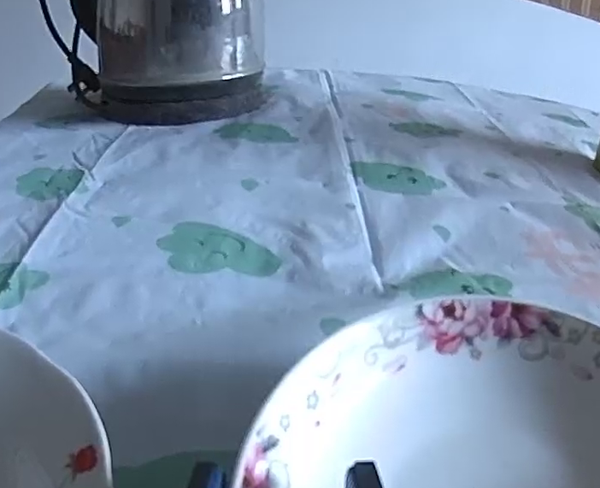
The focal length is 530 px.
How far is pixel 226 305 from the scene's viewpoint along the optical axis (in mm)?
228

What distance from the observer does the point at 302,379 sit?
14.1cm

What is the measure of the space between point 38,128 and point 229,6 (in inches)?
8.07

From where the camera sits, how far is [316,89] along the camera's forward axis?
0.554m

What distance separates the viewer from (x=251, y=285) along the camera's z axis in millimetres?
242

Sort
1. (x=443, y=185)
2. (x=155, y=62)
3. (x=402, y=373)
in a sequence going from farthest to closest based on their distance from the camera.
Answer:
(x=155, y=62), (x=443, y=185), (x=402, y=373)

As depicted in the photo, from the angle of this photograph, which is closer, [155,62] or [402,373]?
[402,373]

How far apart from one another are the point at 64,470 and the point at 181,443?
4.7 centimetres

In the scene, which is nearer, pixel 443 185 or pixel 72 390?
pixel 72 390

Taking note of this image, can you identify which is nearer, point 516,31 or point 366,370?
point 366,370

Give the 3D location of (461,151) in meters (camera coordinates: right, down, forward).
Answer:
(0.134, -0.081, 0.422)

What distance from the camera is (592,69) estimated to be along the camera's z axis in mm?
1691

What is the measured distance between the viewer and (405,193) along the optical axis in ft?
1.113

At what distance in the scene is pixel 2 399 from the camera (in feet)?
0.488

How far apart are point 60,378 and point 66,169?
9.81 inches

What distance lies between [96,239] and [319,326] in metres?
0.135

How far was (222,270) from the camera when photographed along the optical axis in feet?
0.825

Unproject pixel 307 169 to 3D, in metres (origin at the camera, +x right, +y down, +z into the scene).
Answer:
(0.005, -0.052, 0.359)

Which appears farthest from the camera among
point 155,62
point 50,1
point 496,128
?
point 50,1

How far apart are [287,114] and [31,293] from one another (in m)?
0.303

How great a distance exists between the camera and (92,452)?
0.124m

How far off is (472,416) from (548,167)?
0.335 metres

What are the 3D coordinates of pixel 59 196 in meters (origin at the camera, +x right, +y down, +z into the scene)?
(-0.156, -0.036, 0.317)
